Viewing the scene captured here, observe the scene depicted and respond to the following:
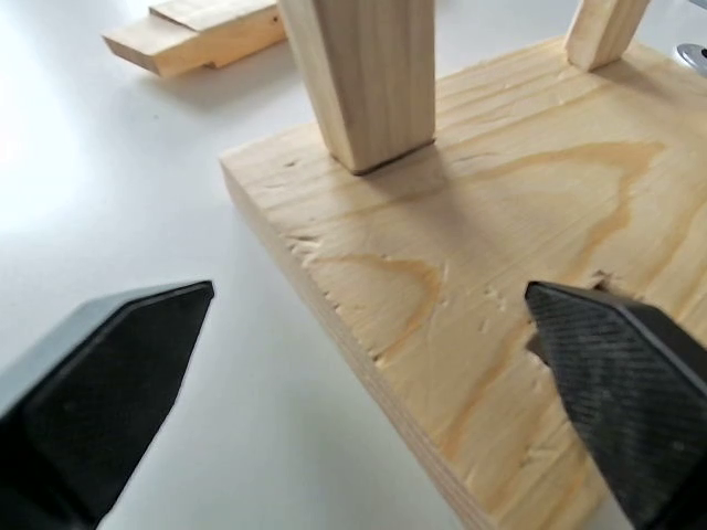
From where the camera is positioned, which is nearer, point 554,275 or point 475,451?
point 475,451

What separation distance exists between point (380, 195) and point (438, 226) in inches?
0.94

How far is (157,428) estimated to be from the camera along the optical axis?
7.5cm

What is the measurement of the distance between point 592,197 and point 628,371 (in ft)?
0.28

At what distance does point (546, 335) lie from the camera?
0.277ft

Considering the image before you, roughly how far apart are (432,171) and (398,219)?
28 mm

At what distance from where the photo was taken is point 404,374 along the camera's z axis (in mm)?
87

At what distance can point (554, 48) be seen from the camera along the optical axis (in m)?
0.19

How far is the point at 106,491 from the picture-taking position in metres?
0.06

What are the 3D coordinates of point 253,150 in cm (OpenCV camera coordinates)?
(-4.3, -5.2, 13.4)

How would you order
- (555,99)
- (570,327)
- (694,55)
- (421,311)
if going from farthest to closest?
(694,55), (555,99), (421,311), (570,327)

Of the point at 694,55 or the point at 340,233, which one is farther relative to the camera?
the point at 694,55

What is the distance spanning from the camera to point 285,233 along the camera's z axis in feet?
0.36

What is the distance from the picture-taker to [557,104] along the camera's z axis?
0.16 meters

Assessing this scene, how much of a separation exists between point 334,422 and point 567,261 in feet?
0.30

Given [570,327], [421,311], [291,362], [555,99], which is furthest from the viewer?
[555,99]

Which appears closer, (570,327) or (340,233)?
(570,327)

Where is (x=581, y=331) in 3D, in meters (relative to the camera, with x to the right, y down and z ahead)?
(0.048, 0.011, 0.073)

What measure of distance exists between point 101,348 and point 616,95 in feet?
0.72

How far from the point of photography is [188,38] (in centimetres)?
20.1

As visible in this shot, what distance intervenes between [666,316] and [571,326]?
1.7cm

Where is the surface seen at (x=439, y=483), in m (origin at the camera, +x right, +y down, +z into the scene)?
(0.020, 0.053, 0.087)

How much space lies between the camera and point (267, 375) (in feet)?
0.39
